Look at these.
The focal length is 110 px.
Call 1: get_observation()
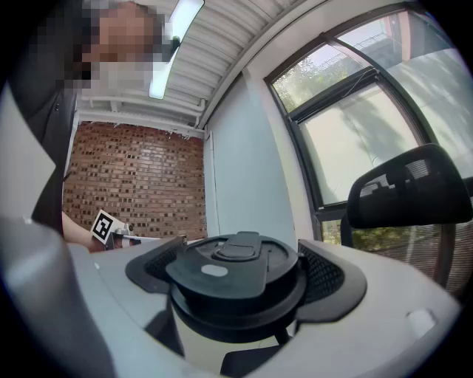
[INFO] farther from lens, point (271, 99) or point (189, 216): Point (189, 216).
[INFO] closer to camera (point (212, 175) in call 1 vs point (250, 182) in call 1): Point (250, 182) in call 1.
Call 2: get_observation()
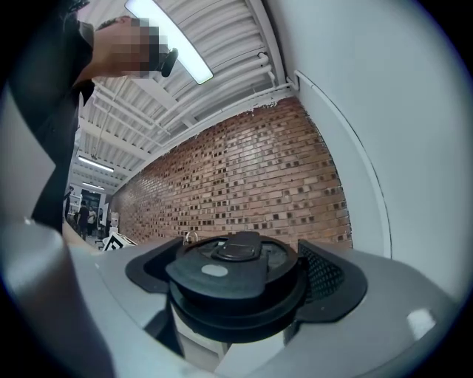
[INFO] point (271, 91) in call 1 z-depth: 1.01 meters.
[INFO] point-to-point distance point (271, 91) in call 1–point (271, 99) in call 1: 0.21 meters.
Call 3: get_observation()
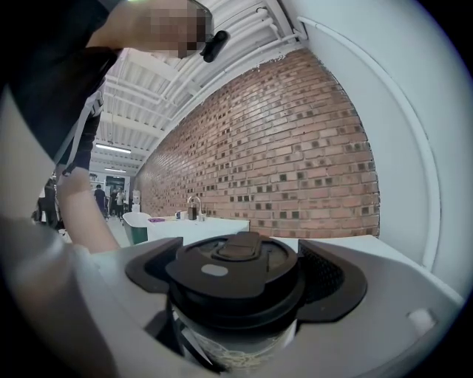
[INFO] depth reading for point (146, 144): 3.13 meters.
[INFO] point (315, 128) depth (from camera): 0.59 meters.
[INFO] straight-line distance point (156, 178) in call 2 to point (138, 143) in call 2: 1.34 meters.
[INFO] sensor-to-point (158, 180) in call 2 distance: 1.81 meters.
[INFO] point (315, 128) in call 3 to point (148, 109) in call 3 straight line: 2.60 meters.
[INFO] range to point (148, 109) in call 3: 1.52 meters.
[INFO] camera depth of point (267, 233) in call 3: 0.73 meters.
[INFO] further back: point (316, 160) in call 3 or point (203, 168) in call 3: Point (203, 168) in call 3.
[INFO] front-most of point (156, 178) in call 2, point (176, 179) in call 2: Point (176, 179) in call 2.
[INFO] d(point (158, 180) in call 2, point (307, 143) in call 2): 2.32 meters.
